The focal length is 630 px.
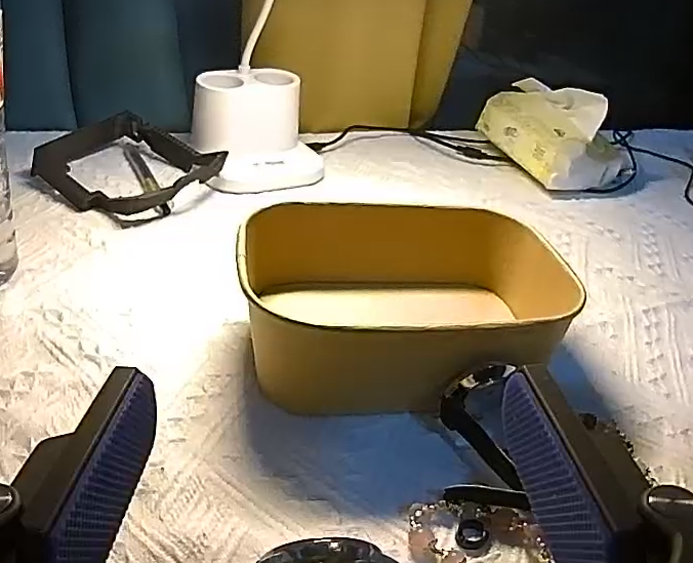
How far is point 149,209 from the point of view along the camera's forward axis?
432mm

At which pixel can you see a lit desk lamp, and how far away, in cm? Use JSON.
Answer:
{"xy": [276, 110], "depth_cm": 50.1}

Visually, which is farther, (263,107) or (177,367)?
(263,107)

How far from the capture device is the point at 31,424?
9.73 inches

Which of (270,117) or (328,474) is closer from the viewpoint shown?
(328,474)

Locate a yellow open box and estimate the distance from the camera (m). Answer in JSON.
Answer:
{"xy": [409, 307], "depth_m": 0.358}

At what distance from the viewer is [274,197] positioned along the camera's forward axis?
478mm

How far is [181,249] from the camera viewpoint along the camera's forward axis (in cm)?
39.3

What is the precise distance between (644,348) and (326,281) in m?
0.196

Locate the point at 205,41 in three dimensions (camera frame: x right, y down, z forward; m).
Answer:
(-0.130, -0.218, 0.538)

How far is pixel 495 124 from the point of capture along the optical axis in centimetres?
56.9

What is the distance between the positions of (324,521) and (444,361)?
0.281 feet

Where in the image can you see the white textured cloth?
(131,357)

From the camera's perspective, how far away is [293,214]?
34.5 cm

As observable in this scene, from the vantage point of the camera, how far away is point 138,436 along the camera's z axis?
109 mm

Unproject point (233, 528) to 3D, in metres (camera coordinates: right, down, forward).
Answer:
(-0.042, 0.095, 0.225)

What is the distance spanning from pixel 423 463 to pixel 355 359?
5.6 centimetres

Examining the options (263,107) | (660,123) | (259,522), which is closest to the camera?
(259,522)

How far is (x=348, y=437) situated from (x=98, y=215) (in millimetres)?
250

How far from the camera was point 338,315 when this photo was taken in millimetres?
345
